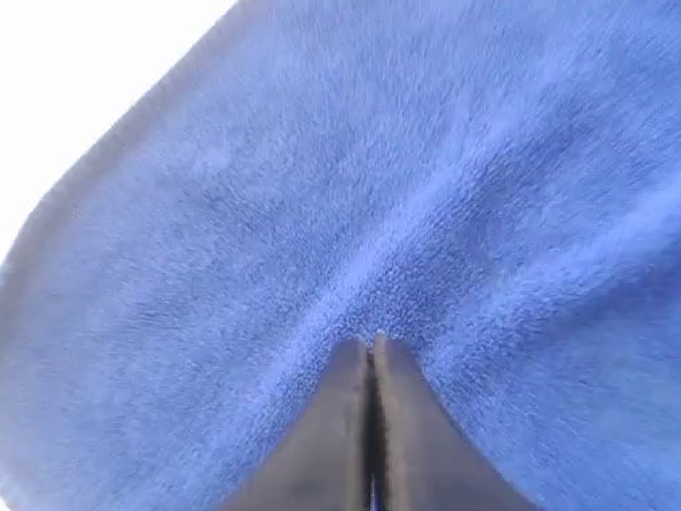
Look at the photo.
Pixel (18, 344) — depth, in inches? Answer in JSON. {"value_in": 8.7}
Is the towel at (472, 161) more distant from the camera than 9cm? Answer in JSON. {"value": true}
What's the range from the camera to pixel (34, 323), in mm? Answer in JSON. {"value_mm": 221}
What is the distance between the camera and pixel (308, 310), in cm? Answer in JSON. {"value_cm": 19.1}
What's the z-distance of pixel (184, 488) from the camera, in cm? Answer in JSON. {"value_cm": 19.0}
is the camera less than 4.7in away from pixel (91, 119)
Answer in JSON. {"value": false}
